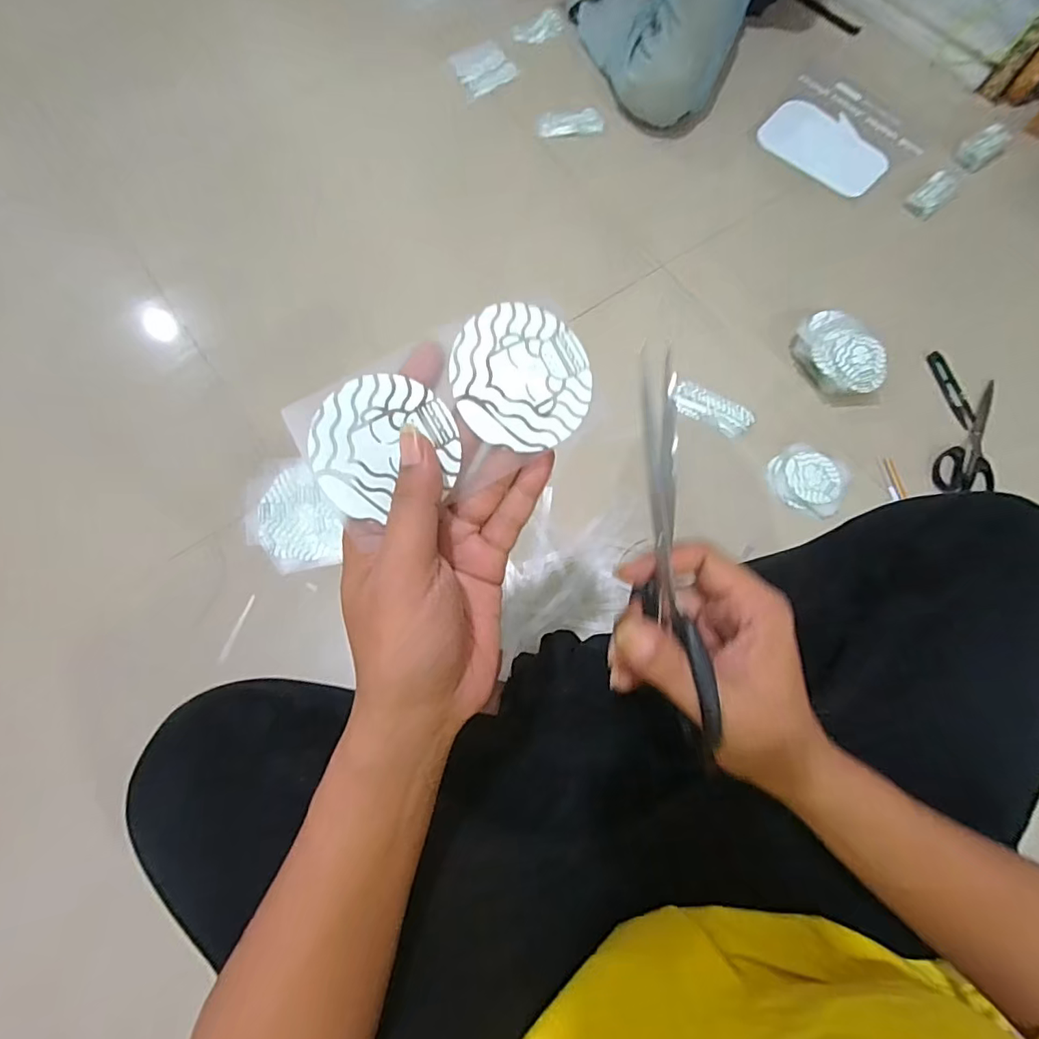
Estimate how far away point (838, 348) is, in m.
0.705
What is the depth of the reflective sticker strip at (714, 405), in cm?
71.5
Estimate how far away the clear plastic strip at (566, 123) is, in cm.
87.9
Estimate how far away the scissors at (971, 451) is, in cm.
72.4
